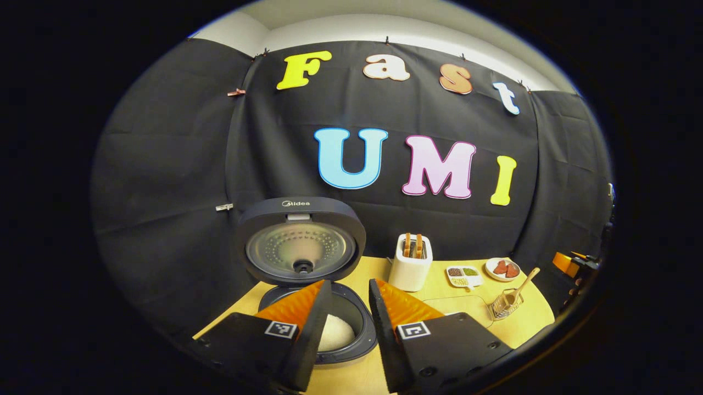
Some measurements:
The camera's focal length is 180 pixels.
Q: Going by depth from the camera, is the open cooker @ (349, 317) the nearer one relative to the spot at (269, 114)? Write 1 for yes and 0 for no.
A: 1
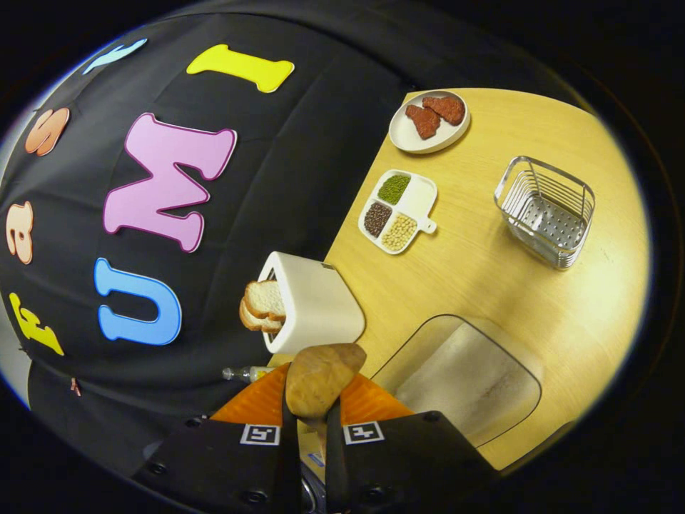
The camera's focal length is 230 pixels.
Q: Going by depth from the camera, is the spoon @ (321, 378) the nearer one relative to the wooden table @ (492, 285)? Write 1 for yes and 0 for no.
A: 1
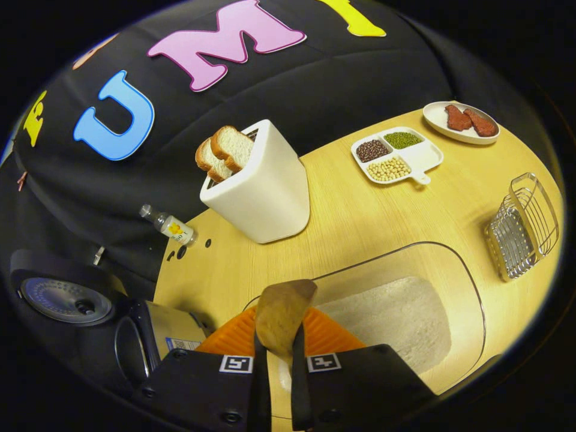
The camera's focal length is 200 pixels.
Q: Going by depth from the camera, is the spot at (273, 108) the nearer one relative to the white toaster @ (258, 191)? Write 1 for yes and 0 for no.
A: 0
